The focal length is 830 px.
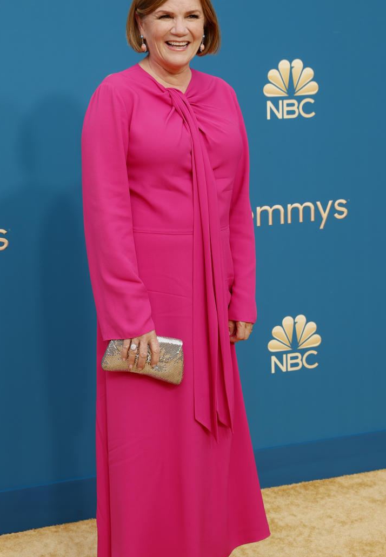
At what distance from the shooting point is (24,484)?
265cm

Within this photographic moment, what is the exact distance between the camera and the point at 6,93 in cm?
244

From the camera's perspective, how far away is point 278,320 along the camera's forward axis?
2894mm

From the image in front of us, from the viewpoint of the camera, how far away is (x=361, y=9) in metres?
2.82

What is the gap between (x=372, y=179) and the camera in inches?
116

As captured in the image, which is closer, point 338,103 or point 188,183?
point 188,183

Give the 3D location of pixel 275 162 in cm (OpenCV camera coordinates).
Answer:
(28, -39, 280)

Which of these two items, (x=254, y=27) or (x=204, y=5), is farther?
(x=254, y=27)

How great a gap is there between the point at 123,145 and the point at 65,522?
1.45 metres

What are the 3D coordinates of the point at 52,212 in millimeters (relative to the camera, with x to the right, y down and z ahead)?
(-436, -206, 2550)

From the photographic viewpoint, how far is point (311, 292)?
2925 mm

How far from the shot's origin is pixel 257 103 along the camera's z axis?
8.99 ft

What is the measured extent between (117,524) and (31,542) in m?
0.72

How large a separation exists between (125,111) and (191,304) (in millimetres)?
458

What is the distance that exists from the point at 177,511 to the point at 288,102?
57.0 inches

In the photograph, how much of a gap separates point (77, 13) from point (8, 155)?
474 mm

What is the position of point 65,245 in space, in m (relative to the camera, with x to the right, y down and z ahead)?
(-0.40, -0.11, 2.59)

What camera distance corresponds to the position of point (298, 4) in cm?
275

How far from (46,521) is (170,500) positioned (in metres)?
0.87

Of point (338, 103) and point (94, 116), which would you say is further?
point (338, 103)

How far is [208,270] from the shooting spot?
74.5 inches
